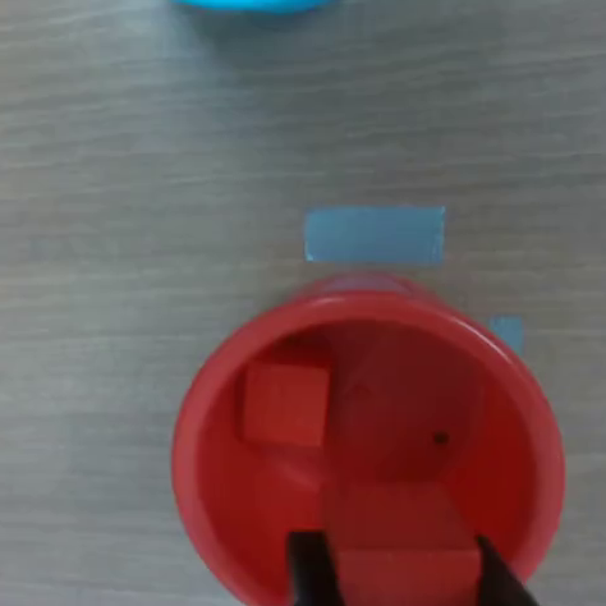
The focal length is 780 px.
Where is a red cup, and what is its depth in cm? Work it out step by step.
Location: (207, 510)
Edges: (173, 456), (552, 414)
Size in the image = √((552 − 173)² + (456 − 414)²) = 381 px
Physical size ≈ 9.2 cm
Depth = focal length × physical size / size in the image = 780 × 9.2 / 381 = 18.8 cm
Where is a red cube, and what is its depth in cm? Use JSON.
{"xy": [399, 551], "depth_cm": 13.5}
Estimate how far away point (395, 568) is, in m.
0.135
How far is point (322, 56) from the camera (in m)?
0.242
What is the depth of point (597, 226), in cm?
24.0
